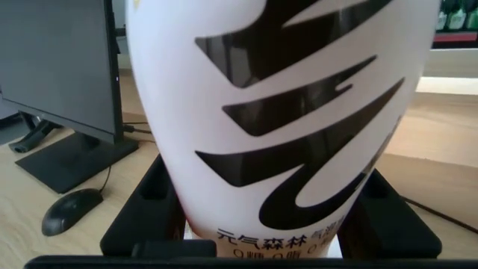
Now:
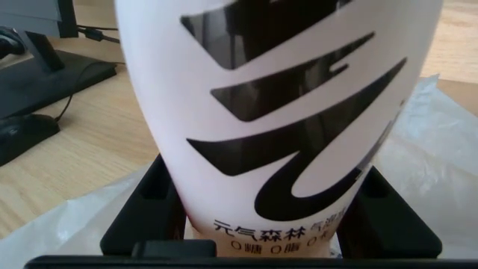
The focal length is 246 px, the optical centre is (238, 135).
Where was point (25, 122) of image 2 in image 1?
[80, 196]
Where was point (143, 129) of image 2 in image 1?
hidden
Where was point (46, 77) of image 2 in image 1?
[86, 153]
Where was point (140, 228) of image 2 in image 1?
on the gripper
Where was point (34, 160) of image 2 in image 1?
[89, 224]
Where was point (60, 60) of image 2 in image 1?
[95, 138]
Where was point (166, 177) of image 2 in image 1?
on the gripper
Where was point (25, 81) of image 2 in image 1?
[70, 157]
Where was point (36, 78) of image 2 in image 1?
[79, 154]
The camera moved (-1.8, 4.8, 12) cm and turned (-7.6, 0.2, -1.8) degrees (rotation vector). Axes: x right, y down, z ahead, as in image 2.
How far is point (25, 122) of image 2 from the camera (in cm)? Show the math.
Match in image 1: (80, 196)
Lens distortion: small
Without the rotation = (80, 196) rotated by (7.6, -0.2, 1.8) degrees = (81, 158)
Disparity in x = 81 - 25 = 56 px
Pixels from centre = 81 - 238 = -157 px
Depth = (focal length * move right - pixels from centre * move ahead) / disparity = (246 * (-1.8) - (-157) * 12) / 56 = (-442.8 - (-1884)) / 56 = 1441.2 / 56 = 25.7 cm
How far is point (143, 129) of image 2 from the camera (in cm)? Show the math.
Match in image 1: hidden, so can't triangulate
Depth ~ 25.1 cm
